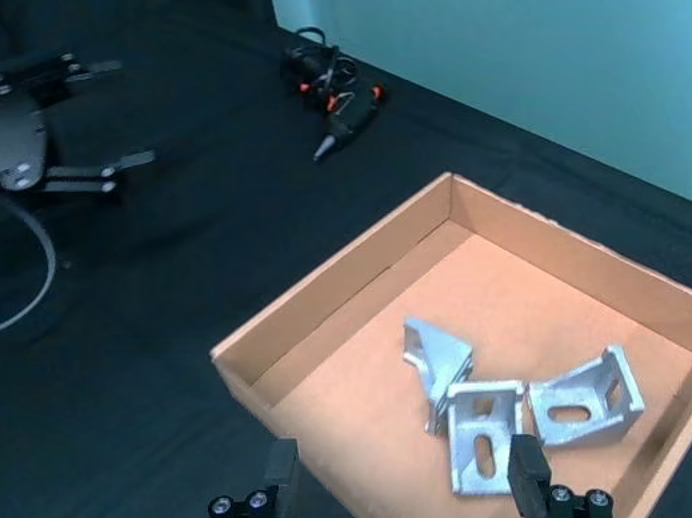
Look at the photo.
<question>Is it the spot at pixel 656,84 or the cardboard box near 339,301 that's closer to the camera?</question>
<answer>cardboard box near 339,301</answer>
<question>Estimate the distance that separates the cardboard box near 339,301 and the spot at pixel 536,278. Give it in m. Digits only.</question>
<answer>0.129</answer>
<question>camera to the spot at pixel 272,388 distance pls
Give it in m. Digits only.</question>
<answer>0.300</answer>
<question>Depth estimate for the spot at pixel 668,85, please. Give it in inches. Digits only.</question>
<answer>23.4</answer>
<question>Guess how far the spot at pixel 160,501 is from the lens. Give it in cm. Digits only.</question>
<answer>26.2</answer>
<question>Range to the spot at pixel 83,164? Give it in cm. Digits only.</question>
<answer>47.5</answer>
